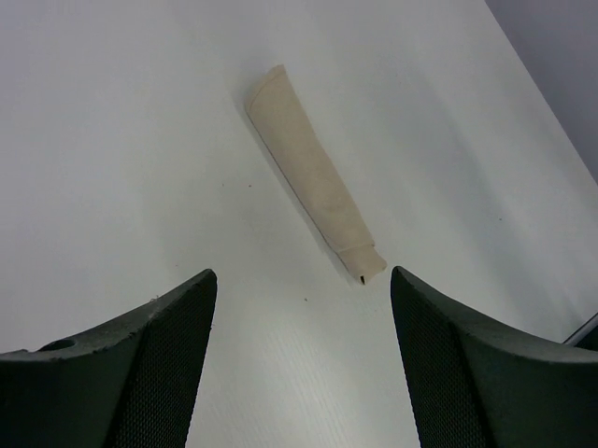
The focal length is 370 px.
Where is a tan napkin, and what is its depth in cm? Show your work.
Position in the image: (273, 106)
Edge pixels: (260, 81), (365, 282)
Apparent size = √((365 − 260)² + (282 − 81)²) = 227 px
Real size ≈ 25.1 cm
Distance = focal length × real size ÷ apparent size = 370 × 25.1 ÷ 227 = 40.9 cm
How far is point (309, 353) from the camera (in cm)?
37.4
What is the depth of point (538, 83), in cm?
66.6
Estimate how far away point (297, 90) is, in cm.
46.0
